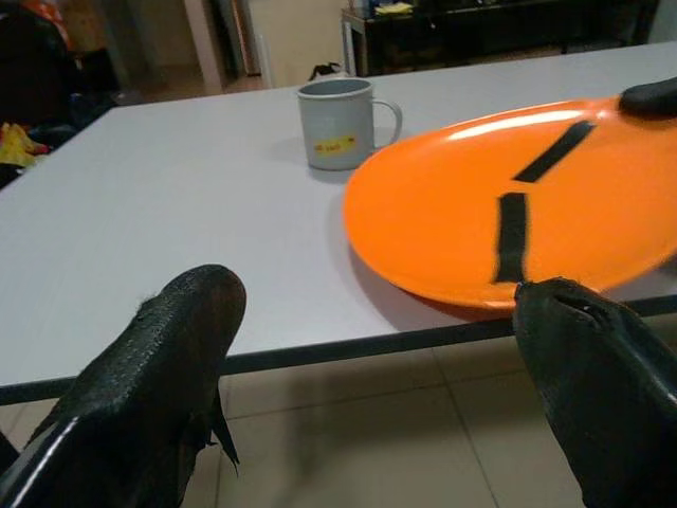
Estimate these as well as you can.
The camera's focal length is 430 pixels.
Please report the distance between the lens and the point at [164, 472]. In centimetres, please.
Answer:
6.6 centimetres
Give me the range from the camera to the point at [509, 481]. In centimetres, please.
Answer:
79.8 centimetres
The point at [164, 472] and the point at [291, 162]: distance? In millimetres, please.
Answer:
449 millimetres
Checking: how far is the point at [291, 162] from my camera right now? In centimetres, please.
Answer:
49.1 centimetres
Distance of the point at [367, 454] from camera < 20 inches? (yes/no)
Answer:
no
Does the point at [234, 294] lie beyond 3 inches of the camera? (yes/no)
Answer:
yes
